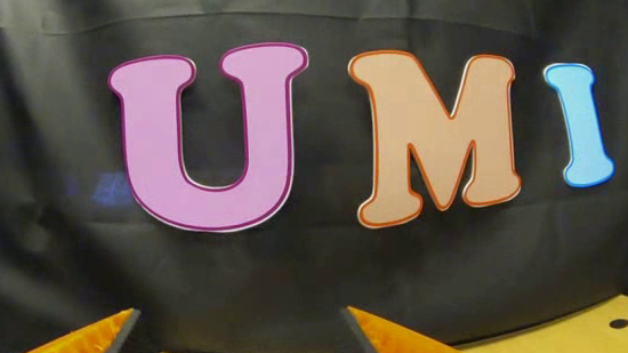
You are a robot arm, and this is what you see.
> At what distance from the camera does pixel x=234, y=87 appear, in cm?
53.4 centimeters
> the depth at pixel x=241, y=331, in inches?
22.5 inches
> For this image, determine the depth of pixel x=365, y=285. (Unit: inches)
23.5 inches
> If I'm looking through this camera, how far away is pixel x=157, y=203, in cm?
52.1 centimeters
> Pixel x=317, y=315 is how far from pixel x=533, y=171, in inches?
19.2 inches
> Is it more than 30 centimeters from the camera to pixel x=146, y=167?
yes
